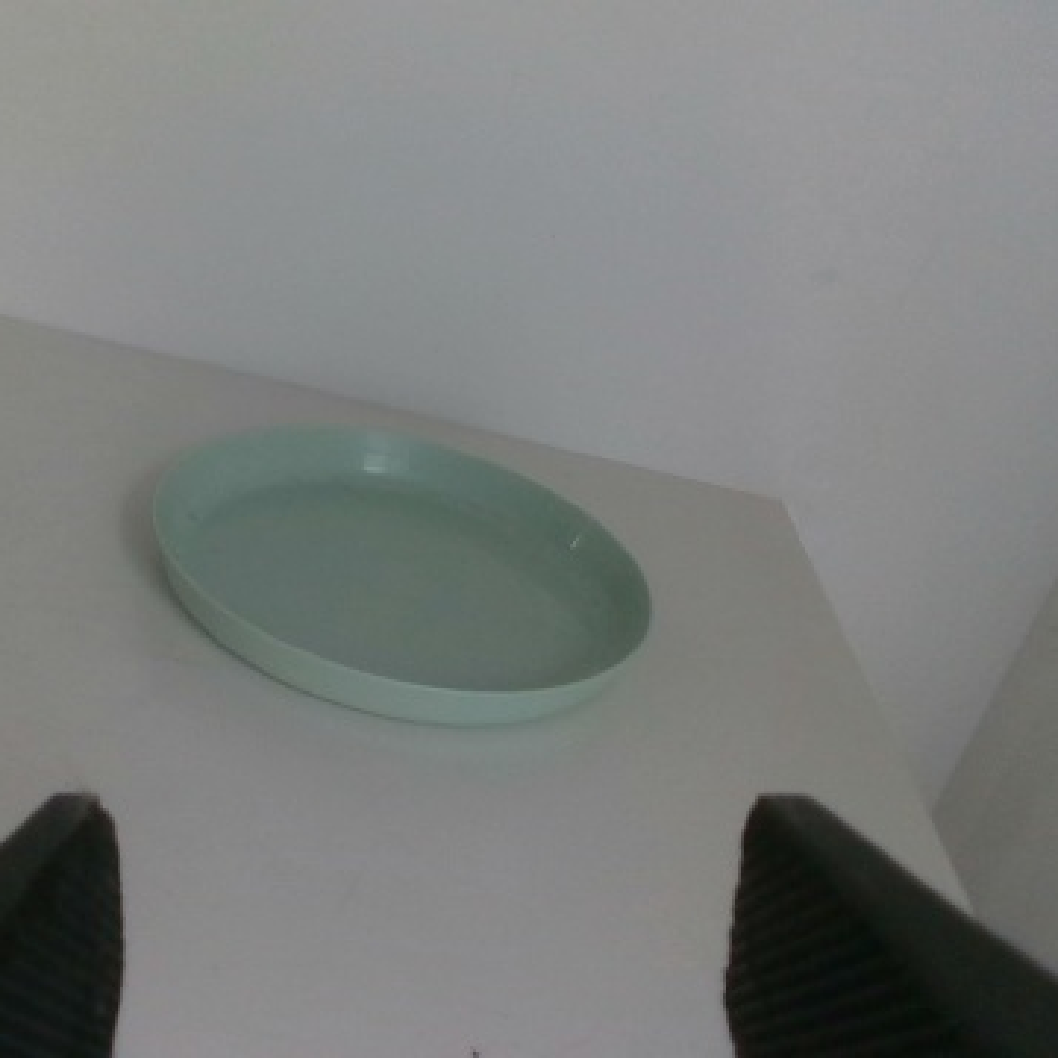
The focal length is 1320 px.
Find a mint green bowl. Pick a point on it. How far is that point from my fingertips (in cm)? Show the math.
Where the fingertips would meet: pixel (429, 894), depth ≈ 11.9 cm
Mint green bowl: pixel (389, 571), depth ≈ 50.8 cm
Forward = object depth - fingertip depth = 50.8 - 11.9 = 38.9 cm
Right of the fingertips ≈ 0.9 cm
Down from the fingertips ≈ -1.8 cm
Distance = √(forward² + right² + down²) = √(38.9² + 0.9² + (-1.8)²) = 39.0 cm
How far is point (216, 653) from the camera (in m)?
0.435
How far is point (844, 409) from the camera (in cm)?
64.5
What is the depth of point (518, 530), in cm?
55.6
